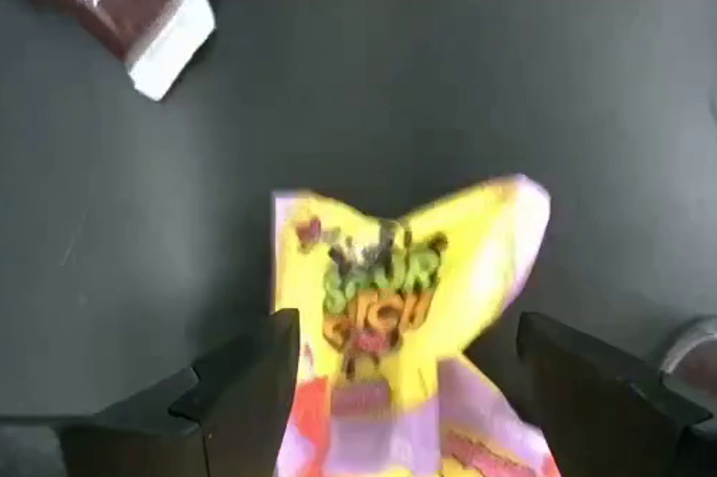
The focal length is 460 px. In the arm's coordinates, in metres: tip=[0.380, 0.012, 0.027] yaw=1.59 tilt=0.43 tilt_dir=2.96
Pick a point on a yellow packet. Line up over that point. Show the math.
Yellow packet: pixel (393, 320)
Going straight down, the gripper lands at: (413, 332)
Offset right in the picture: about -0.006 m
Offset up in the picture: about 0.003 m
Picture right, in the arm's axes = (cos(yaw), sin(yaw)) = (cos(1.59), sin(1.59)) = (-0.019, 1.000)
Picture up, in the arm's axes = (-sin(yaw), cos(yaw)) = (-1.000, -0.019)
Move = offset right * picture right + offset up * picture up = -0.006 * (-0.019, 1.000) + 0.003 * (-1.000, -0.019) = (-0.003, -0.006) m
New position = tip + move = (0.380, 0.012) + (-0.003, -0.006) = (0.377, 0.006) m
Distance to move = sqrt((-0.003)^2 + (-0.006)^2) = 0.007 m
Lined up before moving (within 0.02 m)? 0.007 < 0.02, so yes
